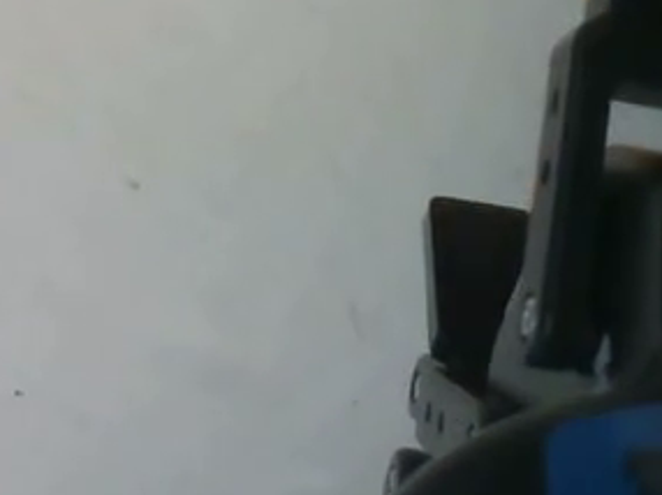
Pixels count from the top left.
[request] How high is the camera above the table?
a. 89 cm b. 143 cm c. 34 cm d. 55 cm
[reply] c
